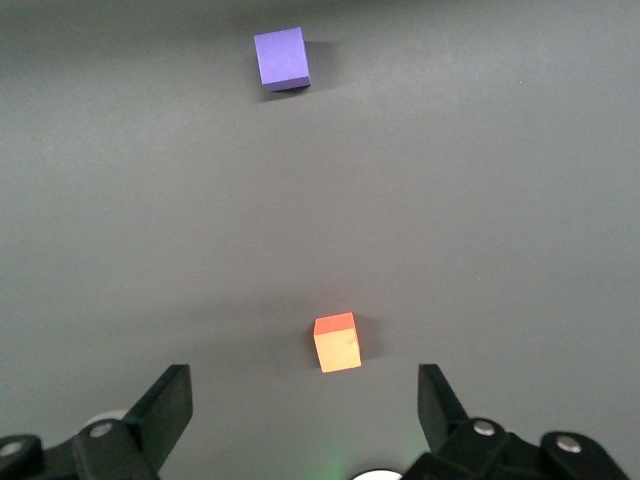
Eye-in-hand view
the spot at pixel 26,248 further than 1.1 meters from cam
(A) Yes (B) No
B

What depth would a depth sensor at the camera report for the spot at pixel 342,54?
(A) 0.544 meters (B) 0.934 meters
A

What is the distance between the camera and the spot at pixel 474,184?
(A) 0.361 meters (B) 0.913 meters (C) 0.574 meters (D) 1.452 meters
C

